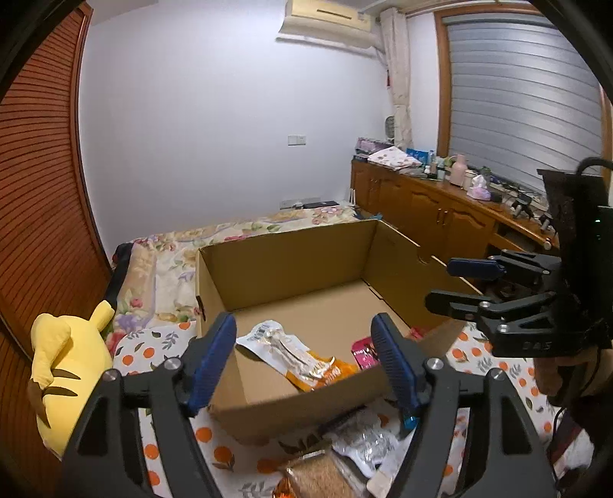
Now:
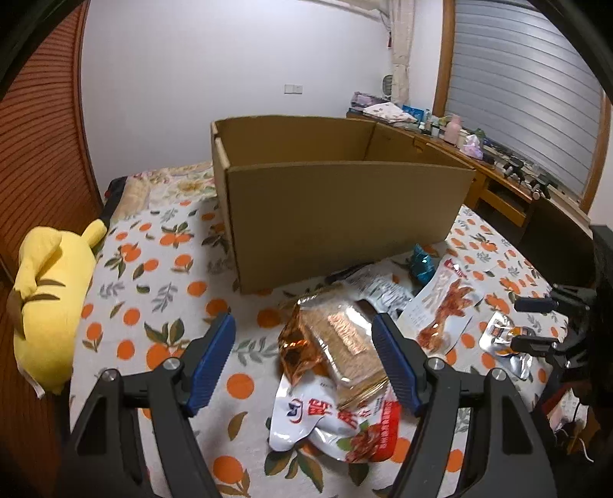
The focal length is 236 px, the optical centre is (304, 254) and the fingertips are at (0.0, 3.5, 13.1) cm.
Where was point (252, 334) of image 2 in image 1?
[253, 478]
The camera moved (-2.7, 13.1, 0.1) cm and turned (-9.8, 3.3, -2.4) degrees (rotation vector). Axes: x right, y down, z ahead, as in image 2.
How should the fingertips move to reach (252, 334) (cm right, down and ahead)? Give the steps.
Match in image 1: (253, 478)
Lens distortion: too large to triangulate
Depth by eye ~ 18.4 cm
Right of the camera ~ -4.4 cm
Down from the camera ~ 6.6 cm
From the fingertips = (right, down, depth) - fingertips = (-4.4, 6.6, 18.4) - (0.0, 3.5, 13.1) = (-4.4, 3.1, 5.3) cm
Between the fingers? no
